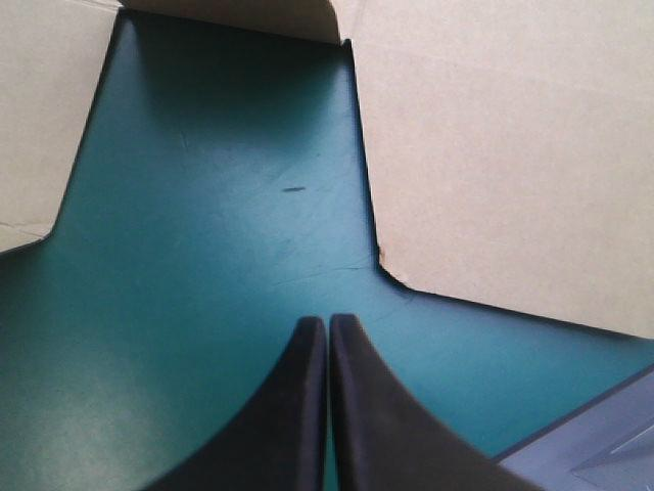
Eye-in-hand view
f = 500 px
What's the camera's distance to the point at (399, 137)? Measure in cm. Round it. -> 22 centimetres.
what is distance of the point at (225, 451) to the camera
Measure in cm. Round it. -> 7 centimetres.
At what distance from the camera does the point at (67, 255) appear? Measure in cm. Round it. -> 20 centimetres.
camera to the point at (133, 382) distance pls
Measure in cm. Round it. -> 19 centimetres.
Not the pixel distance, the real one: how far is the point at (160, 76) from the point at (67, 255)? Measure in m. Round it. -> 0.08 metres.
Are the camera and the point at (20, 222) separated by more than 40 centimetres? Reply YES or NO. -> NO.
